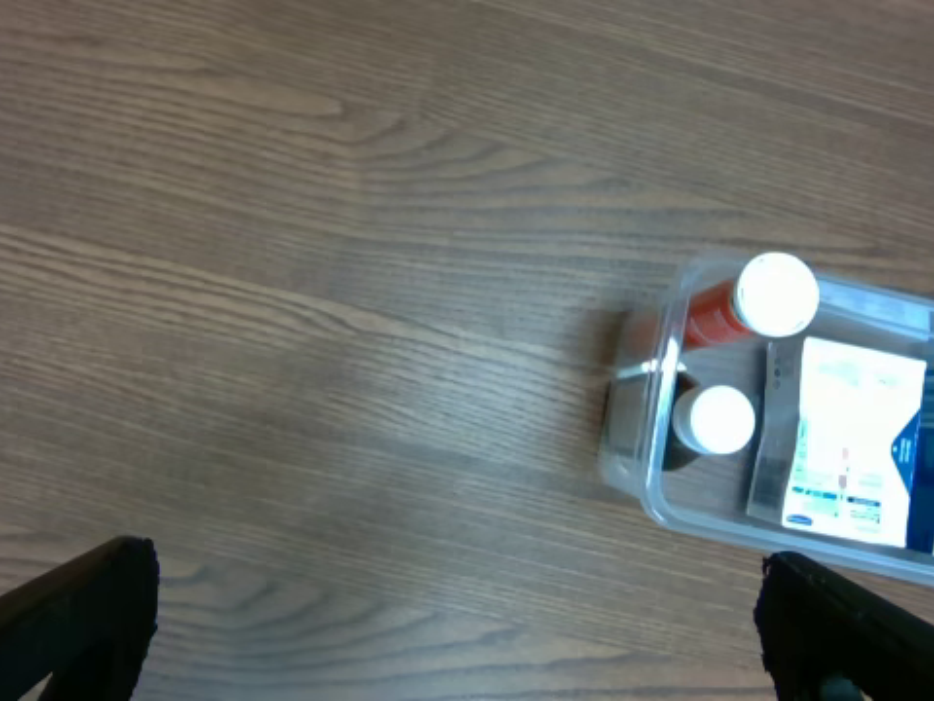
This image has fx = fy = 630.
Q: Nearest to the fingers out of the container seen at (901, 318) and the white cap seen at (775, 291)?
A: The white cap
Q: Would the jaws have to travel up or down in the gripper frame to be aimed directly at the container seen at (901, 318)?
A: Down
